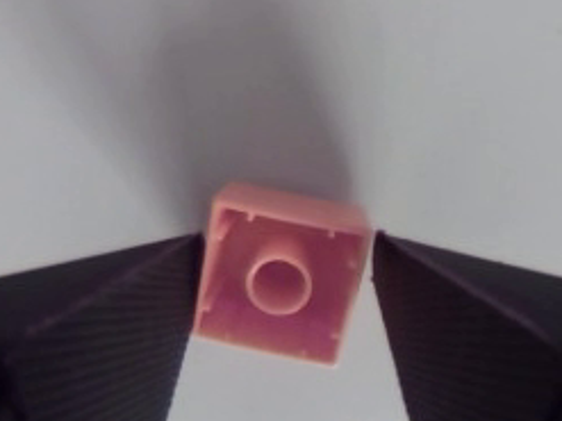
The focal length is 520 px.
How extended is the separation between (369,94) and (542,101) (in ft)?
0.139

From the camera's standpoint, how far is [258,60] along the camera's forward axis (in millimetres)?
115

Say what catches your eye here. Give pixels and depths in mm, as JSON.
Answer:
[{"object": "orange duplo brick", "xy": [278, 281], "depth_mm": 123}]

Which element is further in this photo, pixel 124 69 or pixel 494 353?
pixel 124 69

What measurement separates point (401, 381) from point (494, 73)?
74mm

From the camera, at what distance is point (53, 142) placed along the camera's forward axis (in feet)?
0.408

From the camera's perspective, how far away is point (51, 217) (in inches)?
5.09

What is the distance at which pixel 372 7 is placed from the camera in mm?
109

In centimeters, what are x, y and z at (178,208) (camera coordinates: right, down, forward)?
(-2.5, 0.0, 12.5)

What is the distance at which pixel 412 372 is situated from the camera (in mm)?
105

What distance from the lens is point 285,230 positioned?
4.69 inches

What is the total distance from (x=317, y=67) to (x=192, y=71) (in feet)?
0.096

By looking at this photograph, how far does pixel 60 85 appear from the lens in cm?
12.1

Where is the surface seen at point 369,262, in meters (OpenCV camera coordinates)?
(0.021, 0.013, 0.123)

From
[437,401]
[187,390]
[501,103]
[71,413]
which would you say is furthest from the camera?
[187,390]

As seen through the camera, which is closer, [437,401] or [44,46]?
[437,401]

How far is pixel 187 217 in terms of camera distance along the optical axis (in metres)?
0.125
